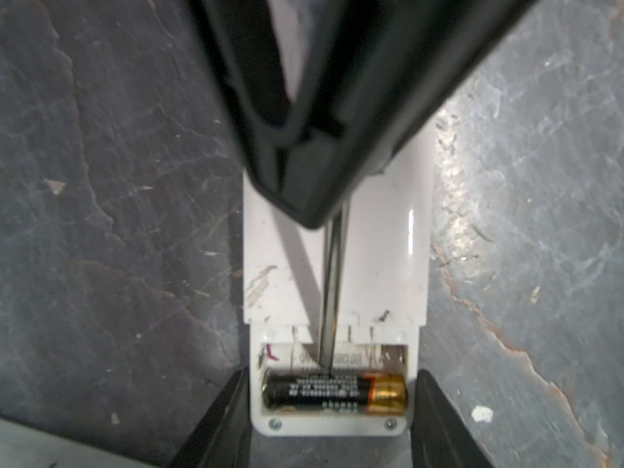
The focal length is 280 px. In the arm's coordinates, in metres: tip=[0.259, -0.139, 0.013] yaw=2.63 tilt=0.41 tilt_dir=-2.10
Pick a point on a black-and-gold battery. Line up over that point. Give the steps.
Black-and-gold battery: at (366, 394)
Spot straight below the gripper: (329, 390)
Offset right in the image ~ 0.011 m
Offset up in the image ~ 0.005 m
Image right, in the arm's axes = (cos(yaw), sin(yaw)) = (cos(2.63), sin(2.63)) = (-0.872, 0.490)
Image up, in the arm's axes = (-sin(yaw), cos(yaw)) = (-0.490, -0.872)
Move = offset right * image right + offset up * image up = 0.011 * (-0.872, 0.490) + 0.005 * (-0.490, -0.872) = (-0.012, 0.001) m
Goal = tip + move = (0.259, -0.139) + (-0.012, 0.001) = (0.247, -0.138) m
Length of the move = sqrt((-0.012)**2 + 0.001**2) = 0.012 m
Lined up already (within 0.02 m)? 0.012 < 0.02, so yes
